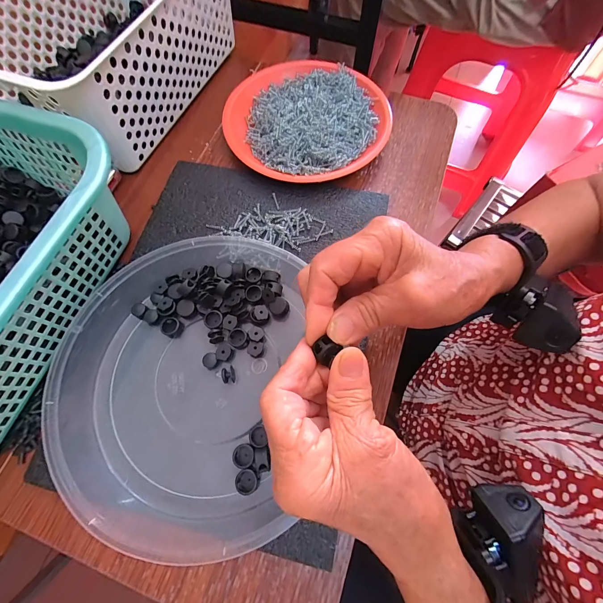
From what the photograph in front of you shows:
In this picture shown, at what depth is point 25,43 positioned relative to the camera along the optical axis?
34.9 cm

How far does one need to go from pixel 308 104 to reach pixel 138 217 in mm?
230

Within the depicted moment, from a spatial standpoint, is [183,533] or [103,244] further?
[103,244]

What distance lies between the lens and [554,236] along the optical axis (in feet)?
0.752

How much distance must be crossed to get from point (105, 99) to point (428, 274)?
1.072 ft

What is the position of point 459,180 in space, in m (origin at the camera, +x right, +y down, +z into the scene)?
(0.444, -0.340, 0.828)

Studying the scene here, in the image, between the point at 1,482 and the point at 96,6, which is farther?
the point at 96,6

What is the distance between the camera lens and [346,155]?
1.082ft

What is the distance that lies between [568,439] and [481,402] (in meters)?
0.073

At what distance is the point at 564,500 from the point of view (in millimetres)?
184

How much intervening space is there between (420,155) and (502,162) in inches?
25.75

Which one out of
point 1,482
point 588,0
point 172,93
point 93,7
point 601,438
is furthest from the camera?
point 588,0

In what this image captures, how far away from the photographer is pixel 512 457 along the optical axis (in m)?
0.217

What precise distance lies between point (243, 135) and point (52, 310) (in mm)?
271

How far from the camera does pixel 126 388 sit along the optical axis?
0.259m

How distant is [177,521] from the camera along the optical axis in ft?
0.708

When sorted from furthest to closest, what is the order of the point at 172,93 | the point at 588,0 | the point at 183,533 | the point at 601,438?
the point at 588,0 → the point at 172,93 → the point at 183,533 → the point at 601,438

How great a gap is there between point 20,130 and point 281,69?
0.289m

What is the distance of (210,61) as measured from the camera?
0.388 m

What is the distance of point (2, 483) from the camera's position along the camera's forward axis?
24.8 cm

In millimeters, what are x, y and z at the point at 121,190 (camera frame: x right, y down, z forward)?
(-209, -128, 342)

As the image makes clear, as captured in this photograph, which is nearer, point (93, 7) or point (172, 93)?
point (172, 93)

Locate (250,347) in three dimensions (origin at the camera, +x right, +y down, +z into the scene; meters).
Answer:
(-0.045, 0.040, 0.259)
